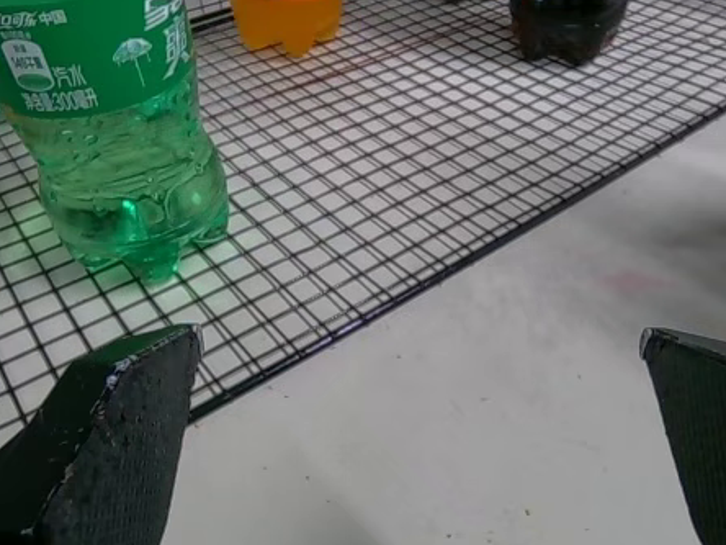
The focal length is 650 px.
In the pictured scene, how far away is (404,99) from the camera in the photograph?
0.32m

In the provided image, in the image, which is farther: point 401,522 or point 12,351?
point 12,351

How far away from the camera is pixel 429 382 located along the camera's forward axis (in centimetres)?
18.8

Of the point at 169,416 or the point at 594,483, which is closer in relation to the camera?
the point at 169,416

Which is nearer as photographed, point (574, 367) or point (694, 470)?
point (694, 470)

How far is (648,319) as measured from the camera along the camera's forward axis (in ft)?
0.67

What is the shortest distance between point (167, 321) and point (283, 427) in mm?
62

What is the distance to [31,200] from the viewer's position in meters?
0.27

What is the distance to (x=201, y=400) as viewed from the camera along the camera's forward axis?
0.19 meters

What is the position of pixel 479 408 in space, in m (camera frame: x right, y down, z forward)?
(0.033, 0.038, 0.180)

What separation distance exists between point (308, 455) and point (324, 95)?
0.671 ft

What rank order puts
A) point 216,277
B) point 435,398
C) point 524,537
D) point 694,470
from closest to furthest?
point 694,470 → point 524,537 → point 435,398 → point 216,277

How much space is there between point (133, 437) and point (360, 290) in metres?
0.15

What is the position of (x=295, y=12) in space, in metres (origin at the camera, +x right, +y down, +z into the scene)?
(-0.035, -0.134, 0.335)

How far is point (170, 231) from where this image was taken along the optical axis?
0.719ft

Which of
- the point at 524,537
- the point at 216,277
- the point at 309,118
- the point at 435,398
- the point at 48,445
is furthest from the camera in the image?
the point at 309,118

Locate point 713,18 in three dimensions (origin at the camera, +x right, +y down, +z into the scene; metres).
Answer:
(0.204, -0.148, 0.376)

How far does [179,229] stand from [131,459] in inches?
6.12

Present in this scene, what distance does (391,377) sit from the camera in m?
0.19

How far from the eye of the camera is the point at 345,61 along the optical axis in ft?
1.15

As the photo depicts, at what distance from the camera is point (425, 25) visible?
1.256 ft

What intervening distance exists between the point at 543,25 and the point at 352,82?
3.93 inches

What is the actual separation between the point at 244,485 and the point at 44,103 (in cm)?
11.7
